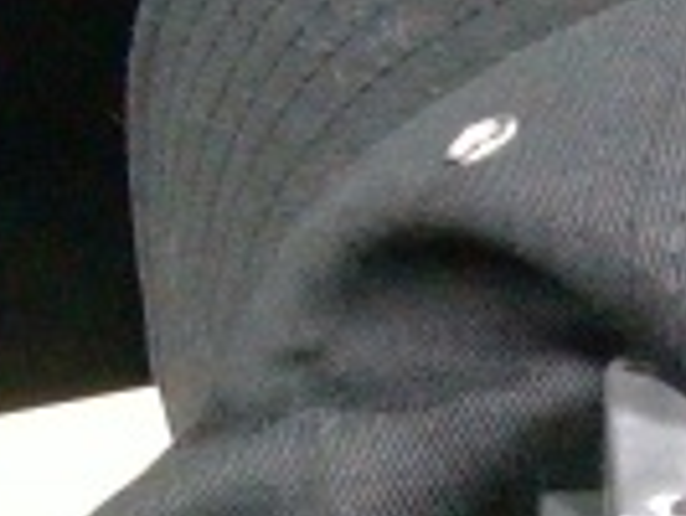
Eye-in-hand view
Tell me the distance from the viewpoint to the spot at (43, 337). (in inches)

50.9

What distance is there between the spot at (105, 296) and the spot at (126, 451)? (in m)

0.703

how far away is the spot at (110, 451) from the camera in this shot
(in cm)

61.3

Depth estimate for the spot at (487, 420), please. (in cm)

10.0

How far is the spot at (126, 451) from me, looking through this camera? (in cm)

61.3

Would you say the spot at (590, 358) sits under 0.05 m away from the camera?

No.

